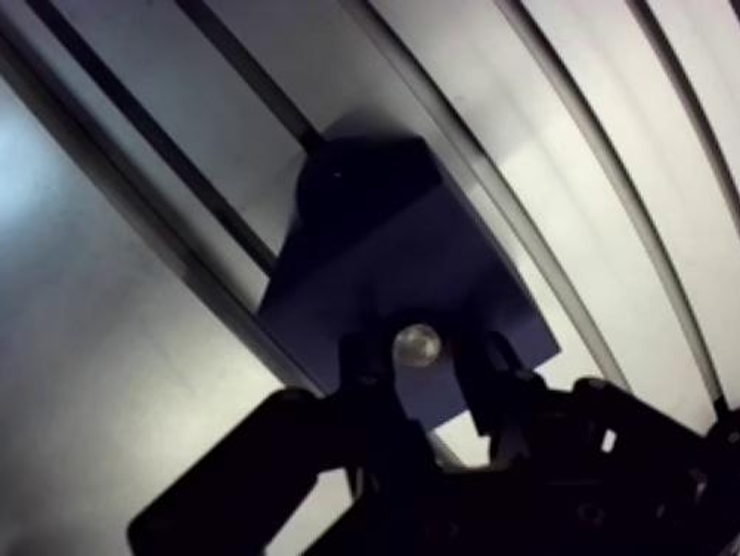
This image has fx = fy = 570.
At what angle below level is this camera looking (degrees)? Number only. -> 65
